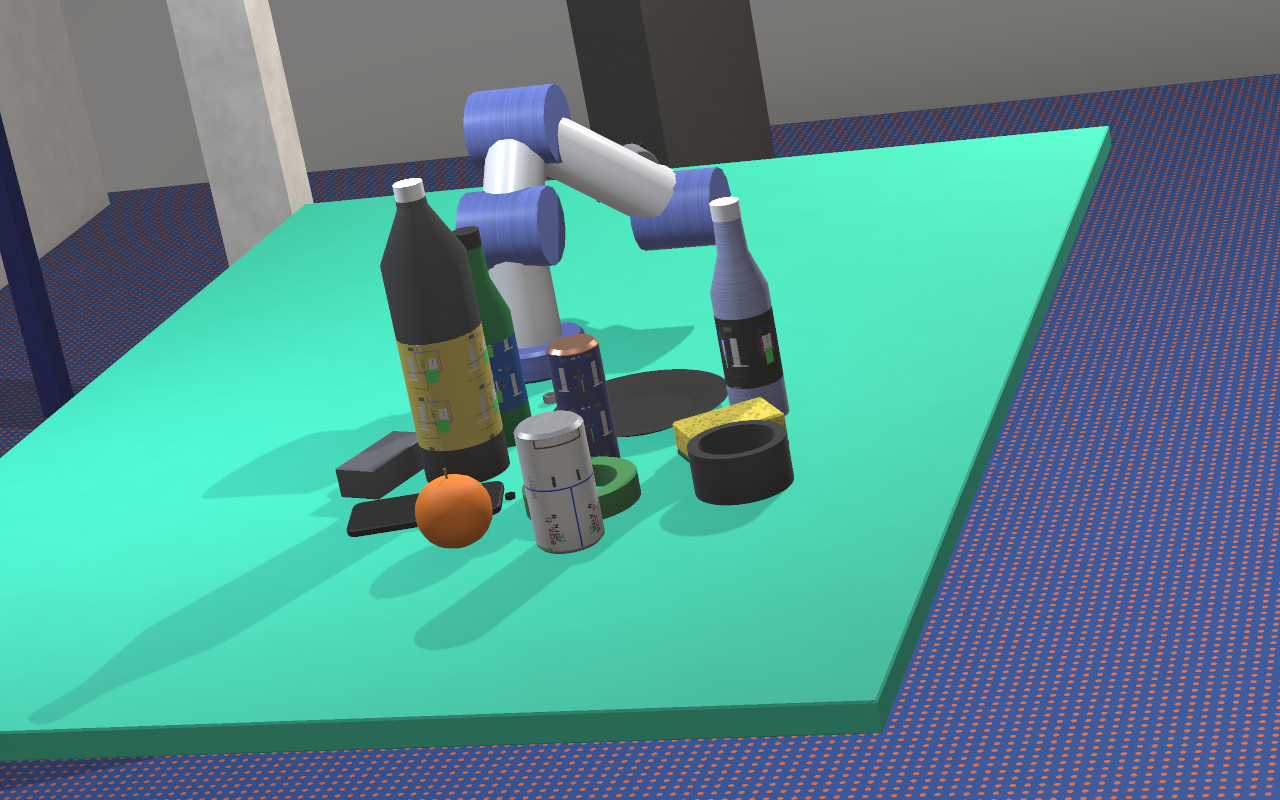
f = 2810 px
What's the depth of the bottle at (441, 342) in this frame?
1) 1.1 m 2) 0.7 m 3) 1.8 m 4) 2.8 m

4

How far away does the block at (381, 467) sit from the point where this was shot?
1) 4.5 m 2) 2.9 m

2

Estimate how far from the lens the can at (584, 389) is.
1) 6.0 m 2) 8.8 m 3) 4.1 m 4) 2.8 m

4

